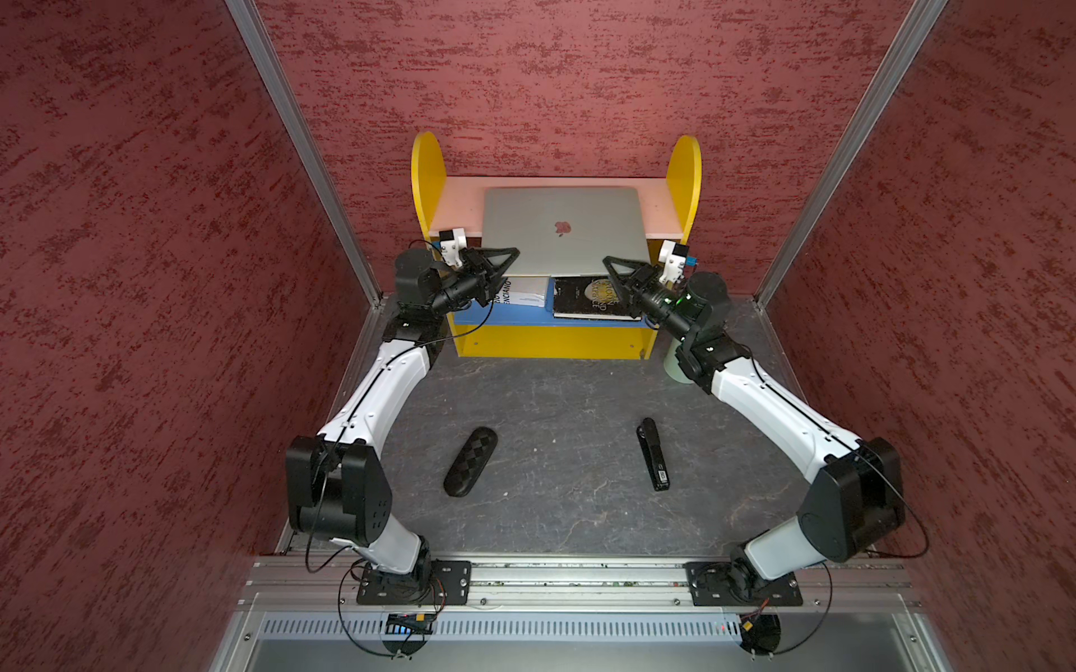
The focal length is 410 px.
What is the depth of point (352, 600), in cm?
74.1
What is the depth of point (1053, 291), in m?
0.545
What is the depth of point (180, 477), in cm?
61.6
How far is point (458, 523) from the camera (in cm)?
82.6
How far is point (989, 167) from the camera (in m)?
0.620
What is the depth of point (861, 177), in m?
0.887
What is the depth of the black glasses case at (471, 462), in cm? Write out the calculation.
Endpoints: (451, 496), (491, 427)
Actual span ≈ 16.6 cm
Span in pixels = √((491 − 451)² + (496 − 427)²) = 80 px
Distance = focal length × actual span / span in pixels = 410 × 16.6 / 80 = 85.1 cm
